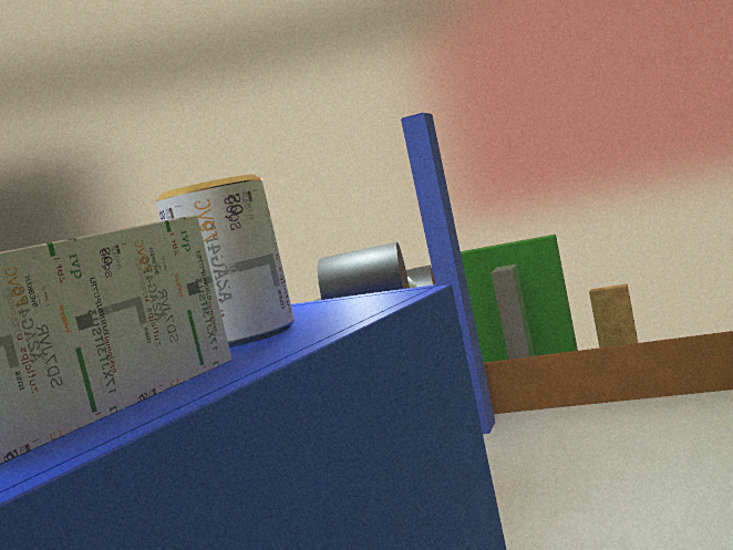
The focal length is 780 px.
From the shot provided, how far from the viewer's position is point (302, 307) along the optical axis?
2.134 ft

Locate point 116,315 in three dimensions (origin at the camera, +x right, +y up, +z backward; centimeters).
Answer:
(-12.8, -2.1, -39.8)

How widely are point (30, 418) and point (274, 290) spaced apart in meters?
0.206

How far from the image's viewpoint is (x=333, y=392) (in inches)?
17.73

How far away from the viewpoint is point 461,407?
57.9 centimetres

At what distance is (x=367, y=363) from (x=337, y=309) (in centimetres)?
11.5

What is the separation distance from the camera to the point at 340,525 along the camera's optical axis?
440 mm

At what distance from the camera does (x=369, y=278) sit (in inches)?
36.76

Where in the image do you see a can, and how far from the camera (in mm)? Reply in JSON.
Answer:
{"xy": [237, 253], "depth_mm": 511}

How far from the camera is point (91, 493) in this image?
0.309 meters

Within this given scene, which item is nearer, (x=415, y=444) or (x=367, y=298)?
(x=415, y=444)

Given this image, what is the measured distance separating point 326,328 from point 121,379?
15.4 cm

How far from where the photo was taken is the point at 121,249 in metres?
0.406

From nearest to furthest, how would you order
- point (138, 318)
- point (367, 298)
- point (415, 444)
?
point (138, 318), point (415, 444), point (367, 298)

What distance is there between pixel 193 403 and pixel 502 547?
33.6 centimetres

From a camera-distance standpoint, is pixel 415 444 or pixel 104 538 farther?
pixel 415 444

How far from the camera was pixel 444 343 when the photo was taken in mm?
570

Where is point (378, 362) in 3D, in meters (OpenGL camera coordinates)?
(0.007, -0.056, -0.493)
